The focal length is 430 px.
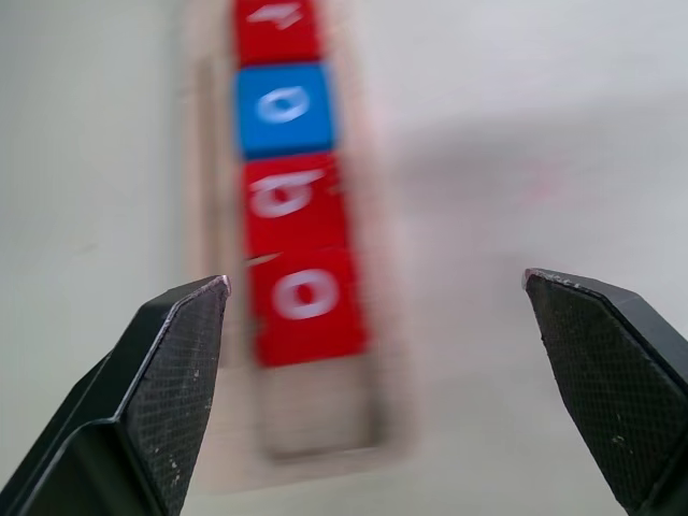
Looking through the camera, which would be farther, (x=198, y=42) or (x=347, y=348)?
(x=198, y=42)

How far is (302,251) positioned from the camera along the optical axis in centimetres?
12.1

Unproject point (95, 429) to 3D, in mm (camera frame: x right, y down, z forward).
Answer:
(-32, 22, 55)

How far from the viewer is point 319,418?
0.113 meters

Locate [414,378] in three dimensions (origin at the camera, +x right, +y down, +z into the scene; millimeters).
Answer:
(21, 34, 119)

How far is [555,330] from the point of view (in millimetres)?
89

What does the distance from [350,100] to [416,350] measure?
84 mm

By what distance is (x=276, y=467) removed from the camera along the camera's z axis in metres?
0.108

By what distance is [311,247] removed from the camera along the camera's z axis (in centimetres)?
12.1

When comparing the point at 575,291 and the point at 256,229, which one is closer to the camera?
the point at 575,291

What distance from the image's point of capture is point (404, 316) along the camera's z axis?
126mm

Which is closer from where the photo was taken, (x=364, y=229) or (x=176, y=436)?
(x=176, y=436)

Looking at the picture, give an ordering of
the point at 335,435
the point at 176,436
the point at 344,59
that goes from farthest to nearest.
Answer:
the point at 344,59 > the point at 335,435 > the point at 176,436

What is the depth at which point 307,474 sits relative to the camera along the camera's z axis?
108 millimetres

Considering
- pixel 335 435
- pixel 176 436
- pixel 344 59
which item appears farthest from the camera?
pixel 344 59

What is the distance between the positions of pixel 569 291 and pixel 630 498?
3.5 centimetres

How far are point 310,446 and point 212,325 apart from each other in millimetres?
46

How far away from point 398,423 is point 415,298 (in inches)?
1.42

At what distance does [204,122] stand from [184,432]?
4.08 inches

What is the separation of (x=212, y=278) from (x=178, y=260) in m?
0.040

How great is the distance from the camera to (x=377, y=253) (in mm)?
129

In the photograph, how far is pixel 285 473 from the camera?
4.24 inches

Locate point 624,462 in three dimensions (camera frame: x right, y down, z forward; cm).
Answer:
(4.6, 3.3, 6.8)
